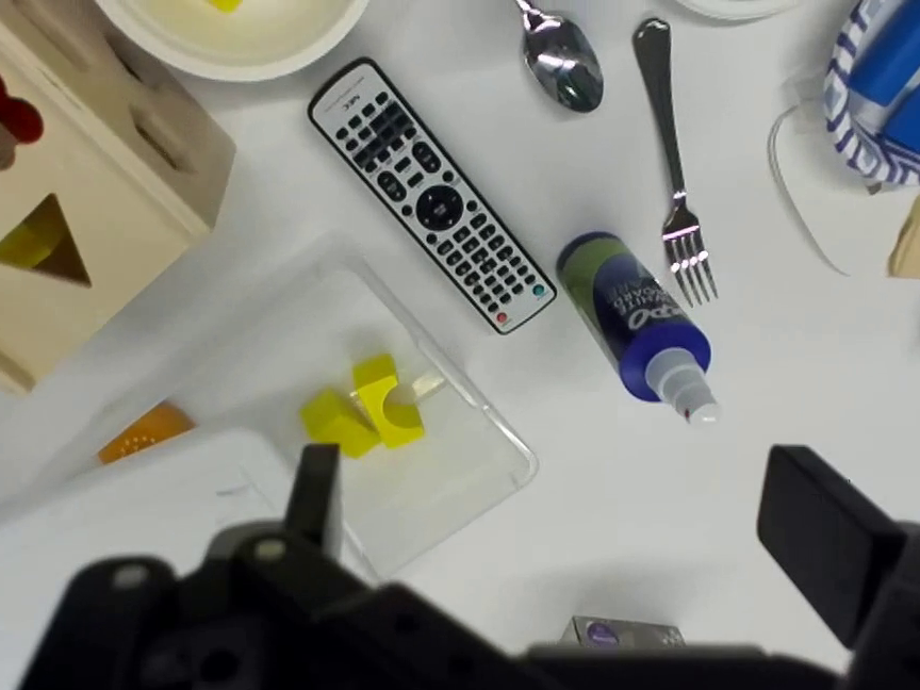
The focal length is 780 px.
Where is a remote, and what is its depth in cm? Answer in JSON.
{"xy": [430, 196], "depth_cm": 48.9}
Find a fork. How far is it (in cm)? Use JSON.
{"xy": [678, 201], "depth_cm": 52.7}
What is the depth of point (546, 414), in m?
0.62
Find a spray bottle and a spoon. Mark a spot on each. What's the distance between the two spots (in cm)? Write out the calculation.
Spray bottle: pixel (637, 318), depth ≈ 43.5 cm
Spoon: pixel (564, 61), depth ≈ 46.0 cm
Difference across the image ≈ 15.8 cm
Depth difference = 46.0 - 43.5 = 2.5 cm
Distance = sqrt(difference across the image^2 + depth difference^2) = sqrt(15.8^2 + 2.5^2) = 16.0 cm
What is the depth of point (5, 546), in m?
0.47
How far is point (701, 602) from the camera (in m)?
0.76
